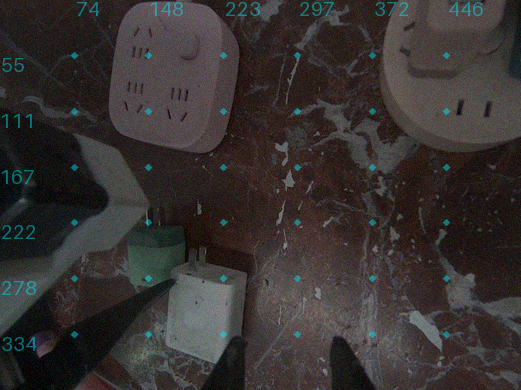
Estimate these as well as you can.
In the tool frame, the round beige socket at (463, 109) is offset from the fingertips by 97 mm to the right, 67 mm up and 80 mm forward.
